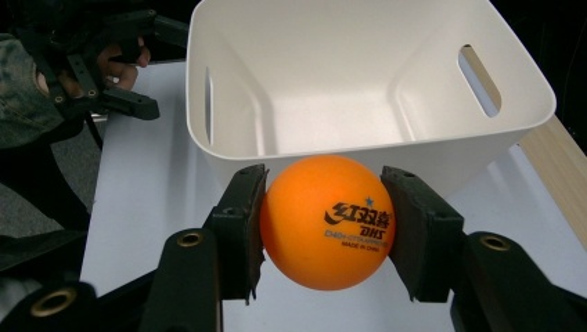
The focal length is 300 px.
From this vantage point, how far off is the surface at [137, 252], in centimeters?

30.1 cm

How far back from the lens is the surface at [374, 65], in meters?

0.367 m

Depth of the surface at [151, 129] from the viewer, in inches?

14.7 in

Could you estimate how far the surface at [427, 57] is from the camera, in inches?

13.6 in

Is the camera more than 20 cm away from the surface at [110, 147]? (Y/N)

Y

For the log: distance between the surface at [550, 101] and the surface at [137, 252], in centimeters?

37.4 cm

